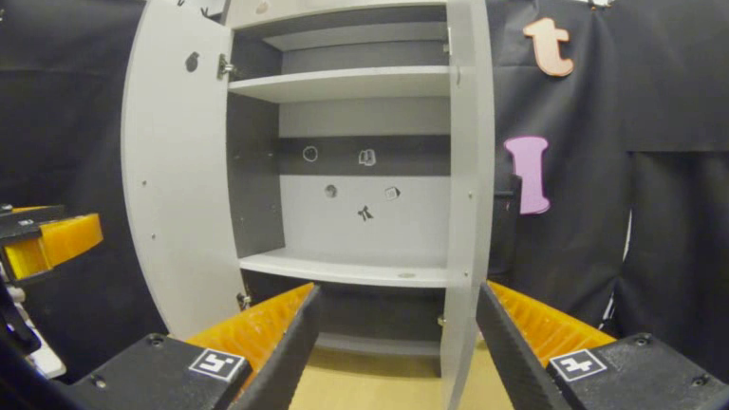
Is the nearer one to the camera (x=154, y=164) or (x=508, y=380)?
(x=508, y=380)

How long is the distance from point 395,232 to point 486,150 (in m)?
0.668

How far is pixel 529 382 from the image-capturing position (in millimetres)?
73

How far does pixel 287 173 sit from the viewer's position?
3.041ft

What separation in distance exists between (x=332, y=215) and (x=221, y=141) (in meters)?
0.438

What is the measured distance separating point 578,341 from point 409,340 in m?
0.728

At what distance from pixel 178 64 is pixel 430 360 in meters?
1.003

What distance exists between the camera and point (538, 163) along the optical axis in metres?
0.957

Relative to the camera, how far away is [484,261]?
0.277 metres

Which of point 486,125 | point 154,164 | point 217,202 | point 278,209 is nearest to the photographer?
point 486,125

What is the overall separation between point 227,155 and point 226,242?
22.4 cm

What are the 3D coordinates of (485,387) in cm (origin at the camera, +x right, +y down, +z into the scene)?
(27.5, 52.4, 58.2)

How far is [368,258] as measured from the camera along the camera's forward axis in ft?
2.754

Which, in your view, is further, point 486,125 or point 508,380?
point 486,125

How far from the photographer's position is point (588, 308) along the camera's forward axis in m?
1.010

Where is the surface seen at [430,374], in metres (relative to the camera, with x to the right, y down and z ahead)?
(0.161, 0.529, 0.697)

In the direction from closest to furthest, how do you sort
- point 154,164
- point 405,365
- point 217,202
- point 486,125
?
point 486,125
point 154,164
point 217,202
point 405,365

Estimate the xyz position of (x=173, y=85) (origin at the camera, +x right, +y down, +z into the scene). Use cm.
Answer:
(-34.8, -22.3, 42.5)

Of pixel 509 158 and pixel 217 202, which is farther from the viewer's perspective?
pixel 509 158

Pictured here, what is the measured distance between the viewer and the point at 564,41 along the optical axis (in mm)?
842

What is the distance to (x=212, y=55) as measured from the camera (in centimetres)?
50.3

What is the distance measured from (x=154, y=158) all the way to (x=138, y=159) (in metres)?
0.039

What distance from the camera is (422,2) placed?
0.449 m
